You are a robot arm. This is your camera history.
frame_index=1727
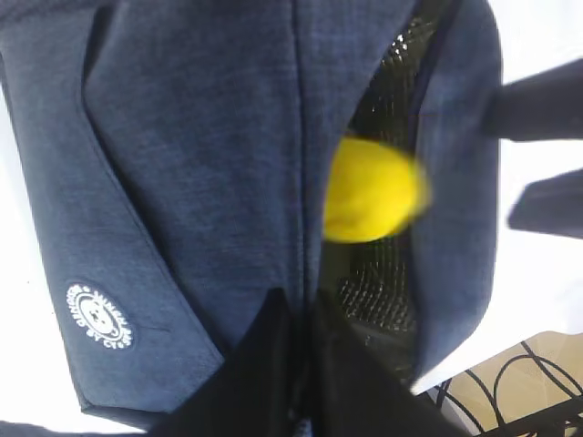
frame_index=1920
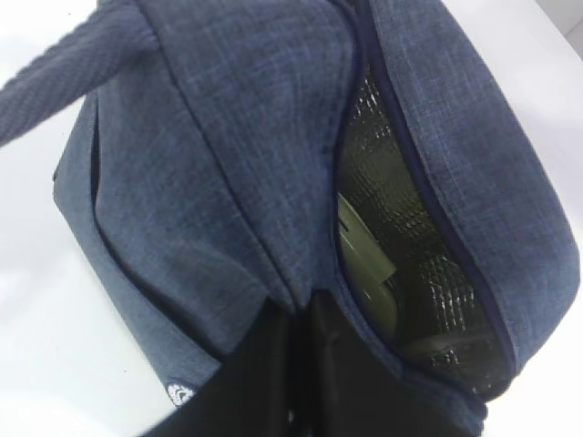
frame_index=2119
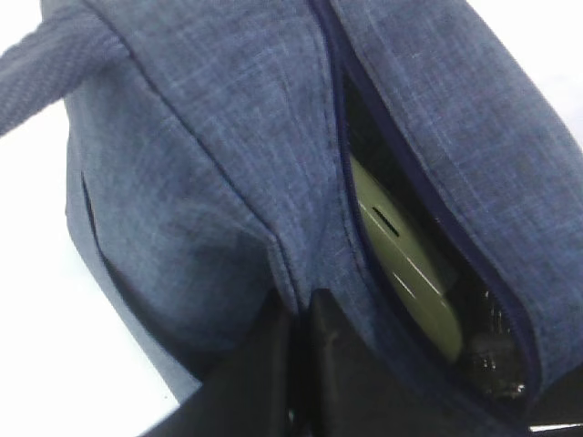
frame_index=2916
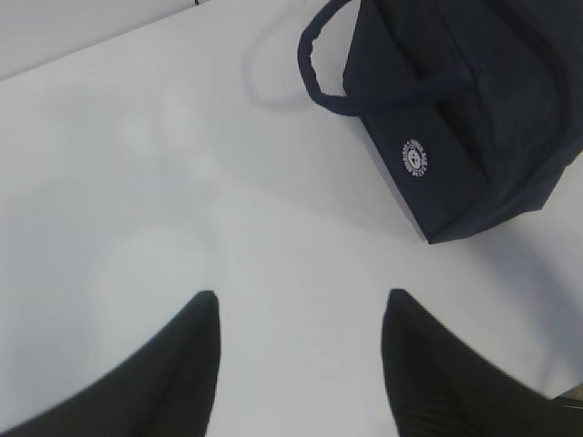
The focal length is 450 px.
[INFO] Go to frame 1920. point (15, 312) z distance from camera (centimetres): 28
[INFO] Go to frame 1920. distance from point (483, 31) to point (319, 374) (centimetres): 63
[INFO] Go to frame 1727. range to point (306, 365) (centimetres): 10
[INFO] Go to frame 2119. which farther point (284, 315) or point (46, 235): point (46, 235)
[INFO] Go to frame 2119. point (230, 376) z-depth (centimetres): 8
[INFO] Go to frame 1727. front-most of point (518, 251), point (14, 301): point (14, 301)
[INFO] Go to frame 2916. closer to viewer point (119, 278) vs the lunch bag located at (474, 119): lunch bag located at (474, 119)
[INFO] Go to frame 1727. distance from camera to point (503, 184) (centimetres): 44
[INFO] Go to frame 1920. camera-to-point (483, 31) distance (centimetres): 60
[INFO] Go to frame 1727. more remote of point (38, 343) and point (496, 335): point (496, 335)
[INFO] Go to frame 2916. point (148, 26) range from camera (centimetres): 60
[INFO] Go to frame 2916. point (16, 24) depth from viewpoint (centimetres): 52
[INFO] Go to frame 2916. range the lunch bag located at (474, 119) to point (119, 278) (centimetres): 36
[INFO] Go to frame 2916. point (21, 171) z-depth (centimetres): 52
